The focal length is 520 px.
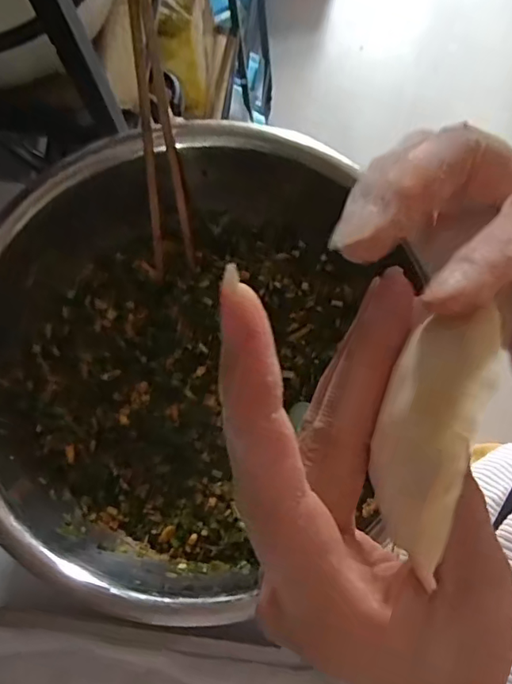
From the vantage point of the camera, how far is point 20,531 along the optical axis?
33.3 cm

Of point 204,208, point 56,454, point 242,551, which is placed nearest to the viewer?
point 242,551

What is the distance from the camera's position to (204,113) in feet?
3.377

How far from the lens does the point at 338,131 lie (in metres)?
1.853

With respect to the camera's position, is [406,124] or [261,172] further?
[406,124]

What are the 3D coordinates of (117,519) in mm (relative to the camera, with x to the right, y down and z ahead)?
(-109, 142, 405)

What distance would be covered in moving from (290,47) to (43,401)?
1506mm

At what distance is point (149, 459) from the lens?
1.408ft

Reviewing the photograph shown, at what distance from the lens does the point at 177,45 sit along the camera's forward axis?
2.981ft

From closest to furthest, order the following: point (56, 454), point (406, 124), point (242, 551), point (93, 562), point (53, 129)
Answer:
point (93, 562)
point (242, 551)
point (56, 454)
point (53, 129)
point (406, 124)

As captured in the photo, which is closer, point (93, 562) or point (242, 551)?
point (93, 562)

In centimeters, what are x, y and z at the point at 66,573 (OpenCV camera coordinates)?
(-11.9, 14.7, 32.0)

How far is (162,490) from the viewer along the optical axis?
411mm

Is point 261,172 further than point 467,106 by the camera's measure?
No

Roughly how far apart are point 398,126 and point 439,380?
76.15 inches

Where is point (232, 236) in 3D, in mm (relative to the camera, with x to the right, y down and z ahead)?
(-19, -89, 501)

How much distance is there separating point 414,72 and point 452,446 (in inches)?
73.71

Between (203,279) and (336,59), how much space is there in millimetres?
1452

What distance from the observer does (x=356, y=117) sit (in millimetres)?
1827

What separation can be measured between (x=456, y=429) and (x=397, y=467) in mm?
16

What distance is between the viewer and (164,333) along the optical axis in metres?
0.463

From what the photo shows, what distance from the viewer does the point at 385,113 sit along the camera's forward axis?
5.920 ft

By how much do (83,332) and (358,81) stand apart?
1.557 metres
